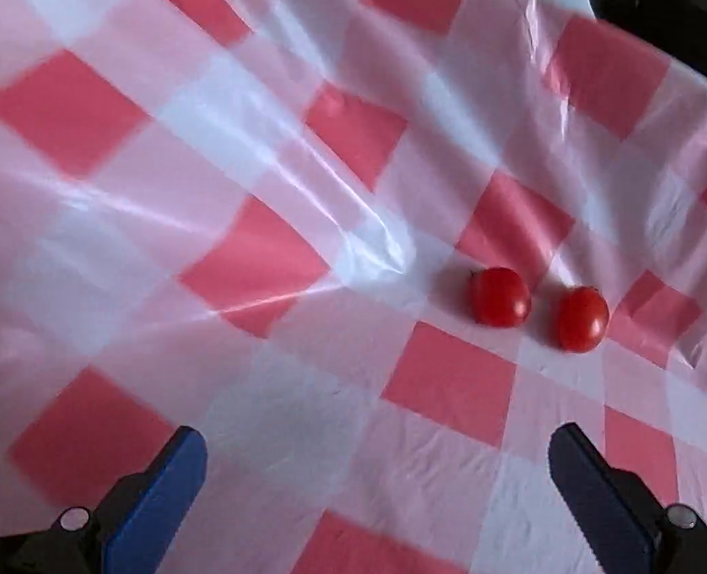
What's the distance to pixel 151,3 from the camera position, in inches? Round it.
6 in.
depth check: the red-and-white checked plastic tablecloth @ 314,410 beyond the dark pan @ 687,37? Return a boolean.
False
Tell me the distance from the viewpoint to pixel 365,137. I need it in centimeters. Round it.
23 cm.
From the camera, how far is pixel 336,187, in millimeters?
208 mm.
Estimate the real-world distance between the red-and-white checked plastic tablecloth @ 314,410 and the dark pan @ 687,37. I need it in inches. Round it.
19 in.
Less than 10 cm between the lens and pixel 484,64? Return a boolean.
False
